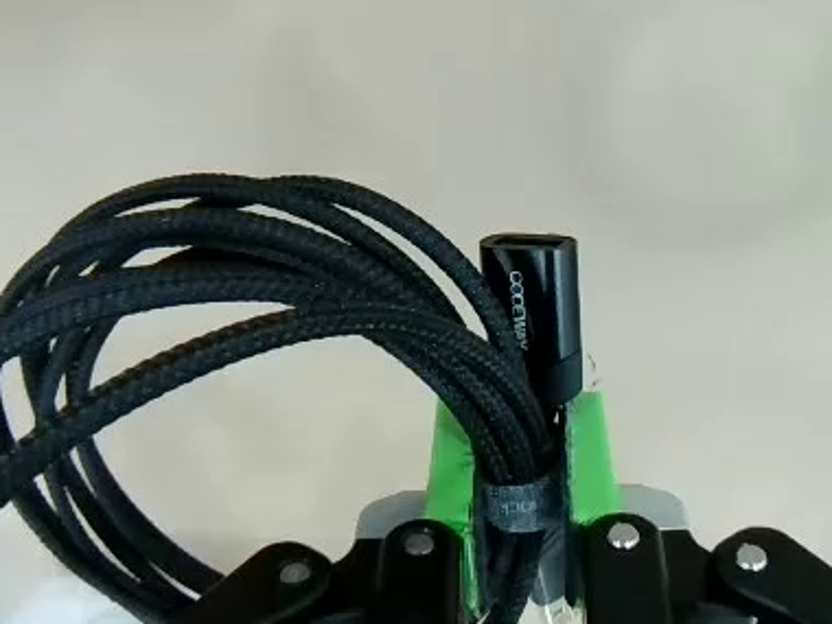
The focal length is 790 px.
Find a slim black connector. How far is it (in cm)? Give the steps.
Position in the image: (544, 309)
Endpoints: (528, 235), (535, 393)
Apparent span = sqrt((535 - 528)^2 + (393 - 235)^2) = 158 px
True span: about 2.8 cm
Depth = focal length * true span / apparent span = 790 * 2.8 / 158 = 14.0 cm
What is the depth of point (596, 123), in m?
0.314
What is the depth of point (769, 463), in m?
0.377
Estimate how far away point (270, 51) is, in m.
0.298
